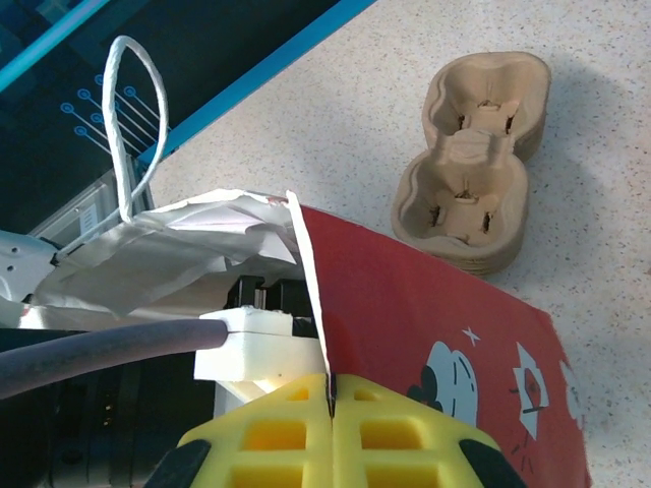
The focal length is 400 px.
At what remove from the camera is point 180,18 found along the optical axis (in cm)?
61.1

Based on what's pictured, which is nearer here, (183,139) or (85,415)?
(85,415)

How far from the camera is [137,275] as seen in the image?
0.159m

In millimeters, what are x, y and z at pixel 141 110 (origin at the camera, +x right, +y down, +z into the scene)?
(-322, -240, 688)

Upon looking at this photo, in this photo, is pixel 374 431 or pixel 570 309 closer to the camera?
pixel 374 431

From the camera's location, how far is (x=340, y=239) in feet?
0.347

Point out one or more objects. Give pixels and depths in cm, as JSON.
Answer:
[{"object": "table", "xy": [610, 244], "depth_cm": 34.6}, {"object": "cardboard cup carrier", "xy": [473, 162], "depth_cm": 34.4}]

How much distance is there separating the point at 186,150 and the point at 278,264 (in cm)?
58.2

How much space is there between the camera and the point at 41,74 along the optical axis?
0.588m

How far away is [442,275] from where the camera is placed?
0.139m

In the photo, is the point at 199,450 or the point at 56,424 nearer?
the point at 199,450

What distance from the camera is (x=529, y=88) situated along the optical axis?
35.3 cm

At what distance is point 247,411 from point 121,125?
751 mm

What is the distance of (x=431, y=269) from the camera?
0.441 feet

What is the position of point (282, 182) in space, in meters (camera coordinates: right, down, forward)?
(-0.061, -0.089, 0.543)

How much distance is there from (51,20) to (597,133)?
0.702 meters

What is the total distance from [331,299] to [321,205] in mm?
408

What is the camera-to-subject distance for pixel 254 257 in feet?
0.496
